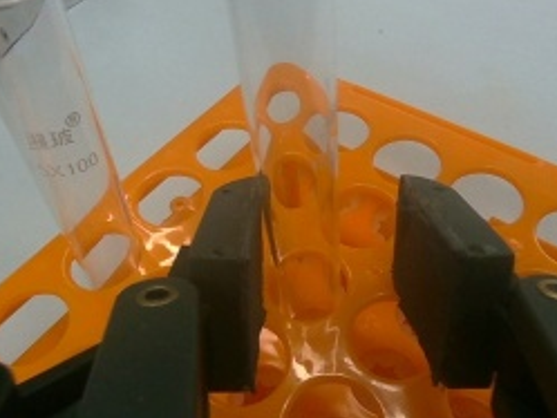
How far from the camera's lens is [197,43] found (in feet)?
0.841

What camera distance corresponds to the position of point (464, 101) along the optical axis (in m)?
0.211

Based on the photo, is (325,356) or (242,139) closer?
(325,356)

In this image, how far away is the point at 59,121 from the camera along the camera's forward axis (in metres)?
0.080

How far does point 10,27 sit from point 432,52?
0.206 m

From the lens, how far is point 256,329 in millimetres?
77

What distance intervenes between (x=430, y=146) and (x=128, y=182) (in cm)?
8.3

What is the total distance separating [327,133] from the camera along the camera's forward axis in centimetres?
7.4

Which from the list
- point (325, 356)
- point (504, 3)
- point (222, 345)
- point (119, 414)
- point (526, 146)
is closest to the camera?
point (119, 414)

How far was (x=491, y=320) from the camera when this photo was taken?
71mm

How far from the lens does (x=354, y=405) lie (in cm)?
9.3

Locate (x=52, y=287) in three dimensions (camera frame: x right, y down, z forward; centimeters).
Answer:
(-5.3, 1.9, 11.6)

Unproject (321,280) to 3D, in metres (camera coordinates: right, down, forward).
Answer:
(0.009, 0.015, 0.102)

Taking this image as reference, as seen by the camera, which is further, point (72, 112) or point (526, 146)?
point (526, 146)

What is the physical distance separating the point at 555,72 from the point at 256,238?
200mm

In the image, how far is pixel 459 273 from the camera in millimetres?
69

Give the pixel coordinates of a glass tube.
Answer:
(291, 124)

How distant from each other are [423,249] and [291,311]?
0.035 metres
